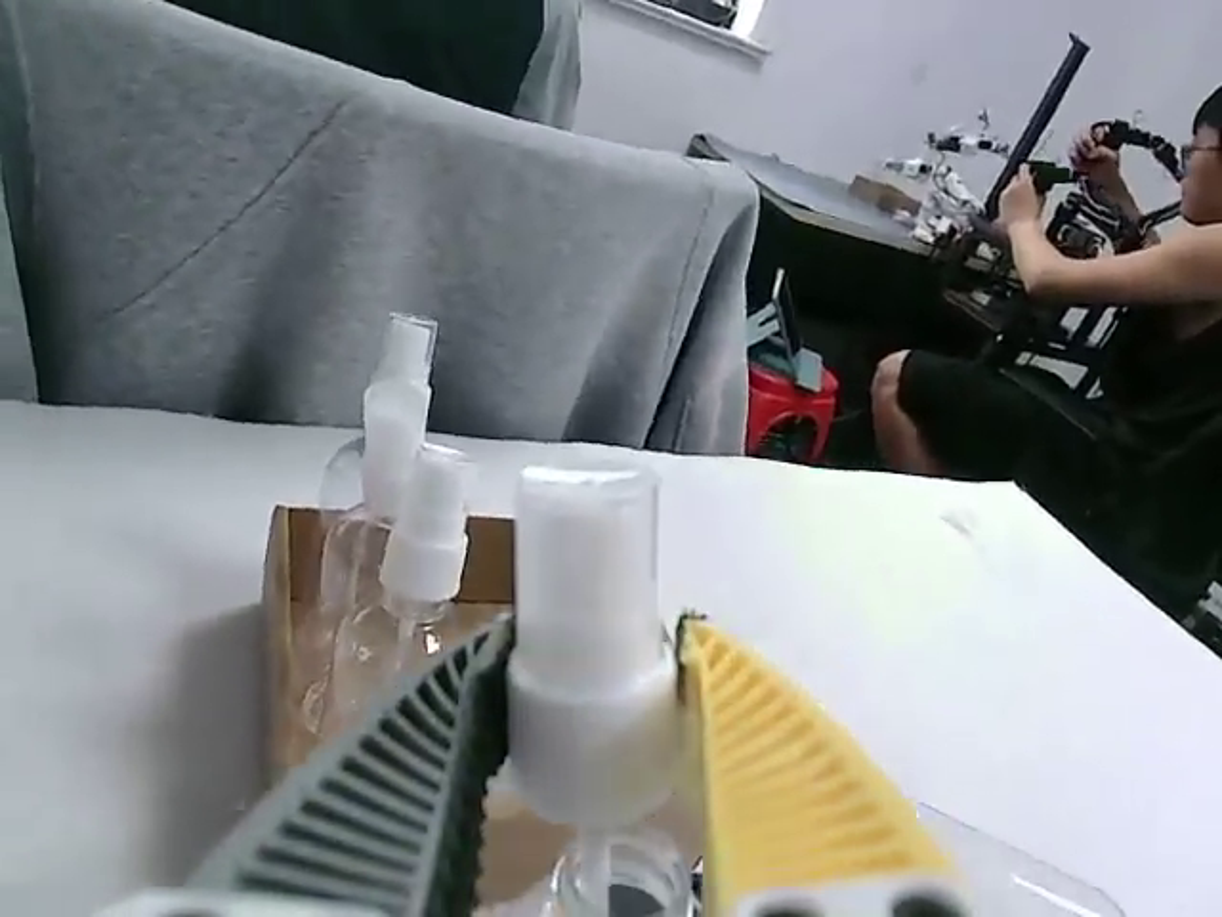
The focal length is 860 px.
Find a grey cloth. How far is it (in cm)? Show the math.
Location: (384, 213)
Edges: (356, 425), (382, 79)
Apparent size = √((382 - 356)² + (425 - 79)²) = 347 px
Real size ≈ 19.6 cm
Depth = focal length · real size / apparent size = 860 · 19.6 / 347 = 48.6 cm
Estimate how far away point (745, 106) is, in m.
2.461
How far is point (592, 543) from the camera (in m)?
0.108
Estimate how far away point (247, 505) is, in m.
0.437
